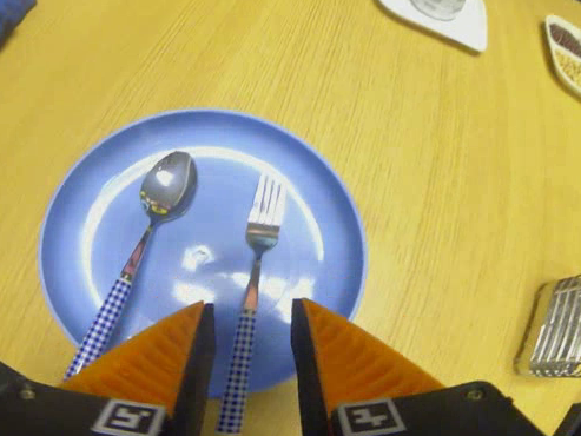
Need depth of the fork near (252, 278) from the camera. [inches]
It's about 9.0 inches away.
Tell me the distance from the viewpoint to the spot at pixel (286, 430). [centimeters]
The camera is 21.2 centimeters from the spot at pixel (286, 430).
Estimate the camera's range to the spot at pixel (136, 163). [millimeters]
Depth: 237 millimeters.
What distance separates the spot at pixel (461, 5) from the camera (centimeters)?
Depth: 32.3 centimeters.
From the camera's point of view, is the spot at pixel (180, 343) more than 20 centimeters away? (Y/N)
N
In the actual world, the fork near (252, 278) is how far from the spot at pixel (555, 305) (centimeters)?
Around 23.3 centimeters, point to point.
